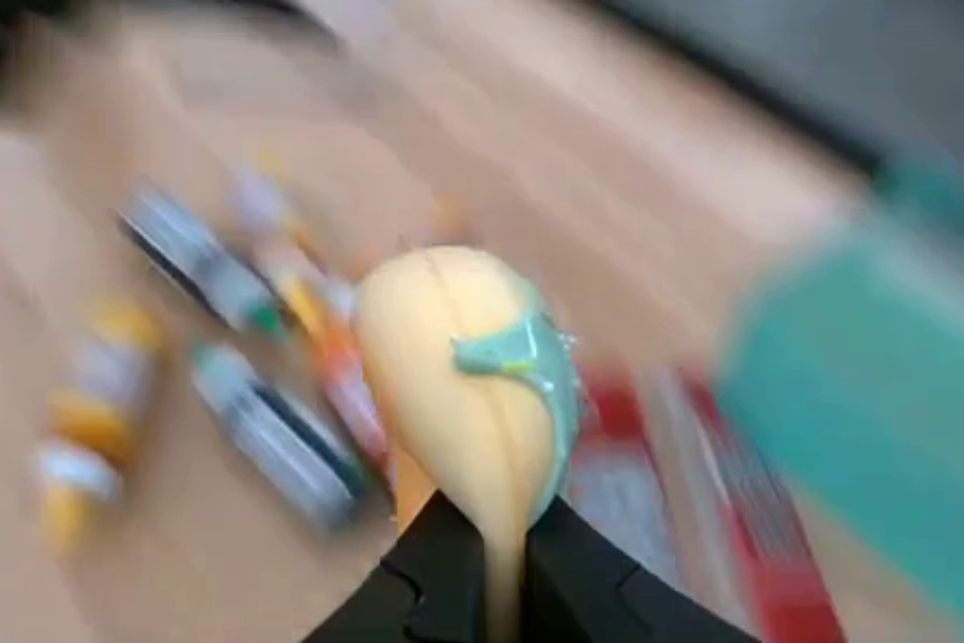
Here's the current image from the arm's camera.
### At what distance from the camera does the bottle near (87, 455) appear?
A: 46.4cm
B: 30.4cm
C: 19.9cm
B

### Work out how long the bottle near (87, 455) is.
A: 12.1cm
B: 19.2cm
A

